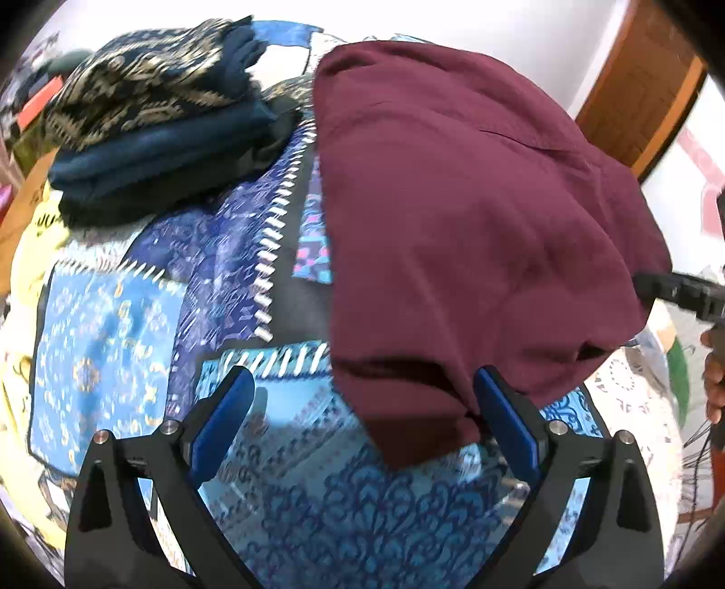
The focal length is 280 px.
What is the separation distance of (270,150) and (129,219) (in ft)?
0.568

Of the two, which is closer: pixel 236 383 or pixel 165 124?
pixel 236 383

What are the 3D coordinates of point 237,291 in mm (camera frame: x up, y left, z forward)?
(1, 79, 163)

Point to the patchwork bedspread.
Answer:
[109,317]

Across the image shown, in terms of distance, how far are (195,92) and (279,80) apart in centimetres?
33.3

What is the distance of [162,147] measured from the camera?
16.3 centimetres

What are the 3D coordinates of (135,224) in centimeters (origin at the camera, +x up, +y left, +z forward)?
(7.1, 24.0, 21.5)

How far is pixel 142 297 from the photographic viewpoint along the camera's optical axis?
0.587 feet

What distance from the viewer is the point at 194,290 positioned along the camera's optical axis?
0.187 m

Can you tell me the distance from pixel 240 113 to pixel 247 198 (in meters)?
0.078

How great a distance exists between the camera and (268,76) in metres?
0.376

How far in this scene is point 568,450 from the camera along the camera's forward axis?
5.2 centimetres

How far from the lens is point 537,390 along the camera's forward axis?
11.8 centimetres

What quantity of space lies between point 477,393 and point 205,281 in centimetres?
19.1

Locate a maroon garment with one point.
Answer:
(476, 218)

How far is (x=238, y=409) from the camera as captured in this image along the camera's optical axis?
92 mm

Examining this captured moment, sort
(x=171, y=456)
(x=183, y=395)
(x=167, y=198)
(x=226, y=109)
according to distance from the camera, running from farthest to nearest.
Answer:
(x=167, y=198) > (x=226, y=109) > (x=183, y=395) > (x=171, y=456)

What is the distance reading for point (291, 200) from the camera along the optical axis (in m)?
0.184

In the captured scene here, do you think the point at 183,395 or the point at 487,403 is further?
the point at 183,395
